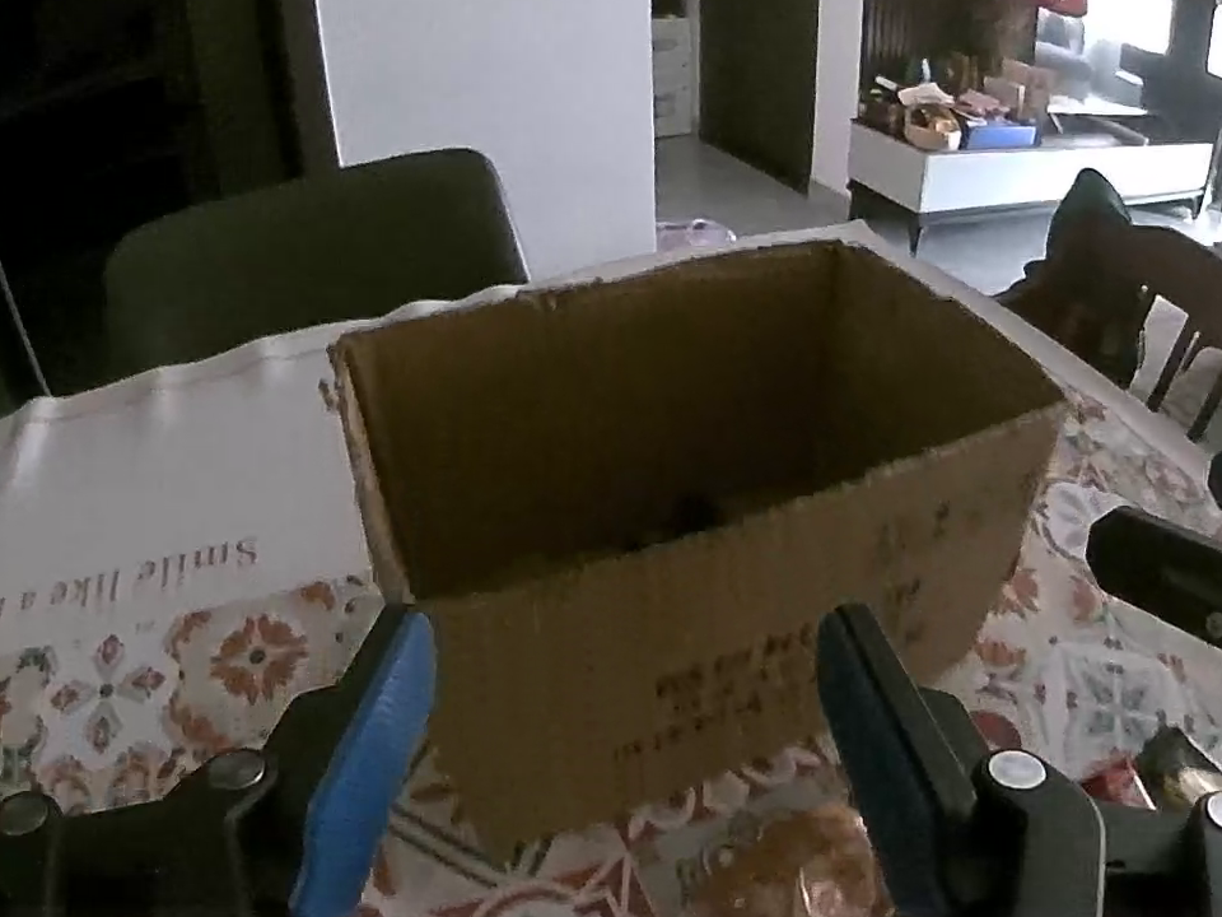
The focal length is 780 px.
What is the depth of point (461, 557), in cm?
35.8
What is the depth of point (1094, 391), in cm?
50.4
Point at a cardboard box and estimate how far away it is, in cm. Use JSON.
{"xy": [623, 493], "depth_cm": 37.4}
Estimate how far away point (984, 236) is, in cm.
245.3
